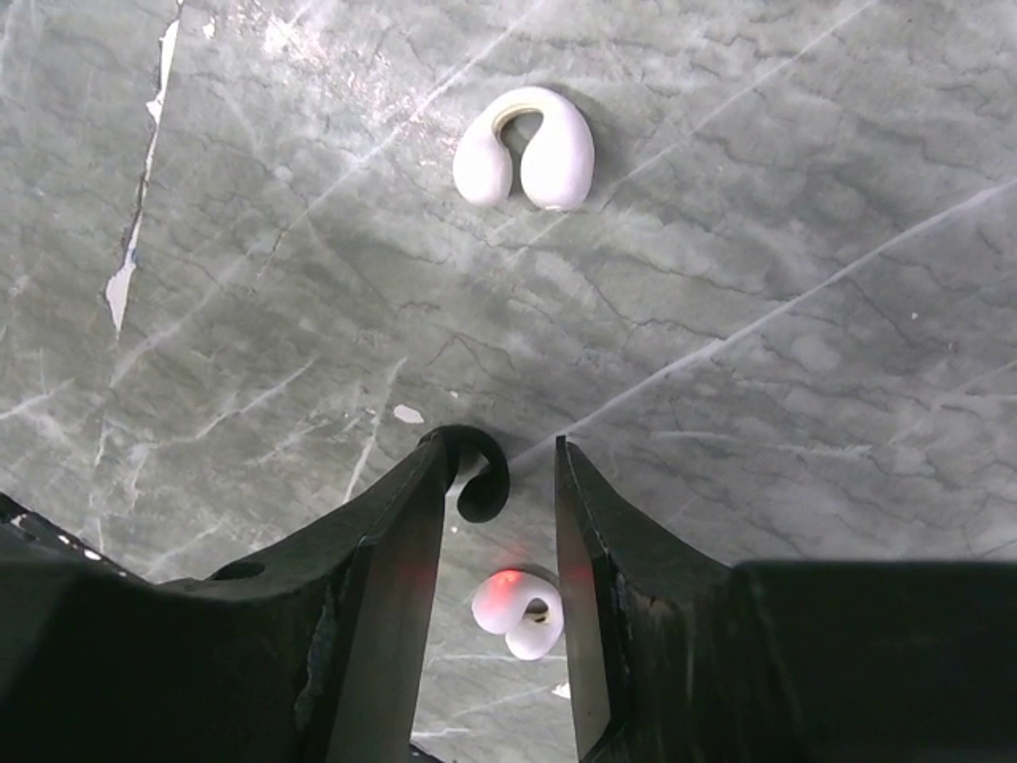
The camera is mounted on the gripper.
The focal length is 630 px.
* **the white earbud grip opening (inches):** 1.1
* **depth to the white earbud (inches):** 6.8
